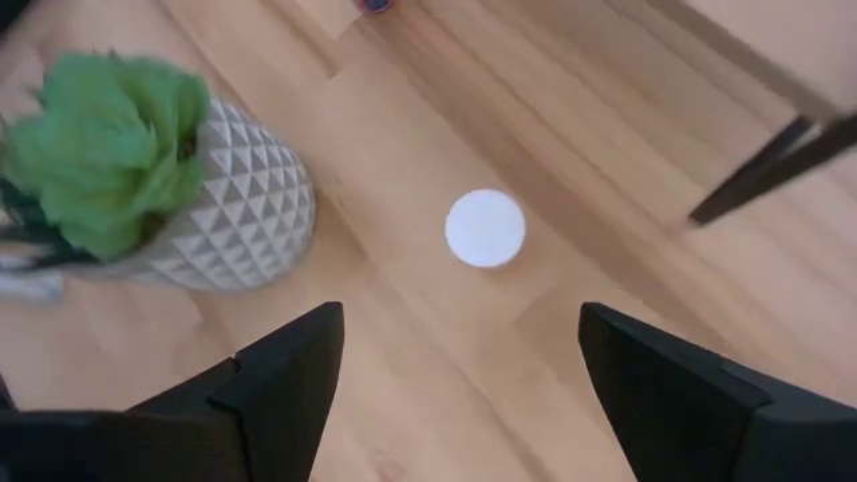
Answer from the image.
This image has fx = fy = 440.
width of the white-capped bottle in scene:
4.5 centimetres.
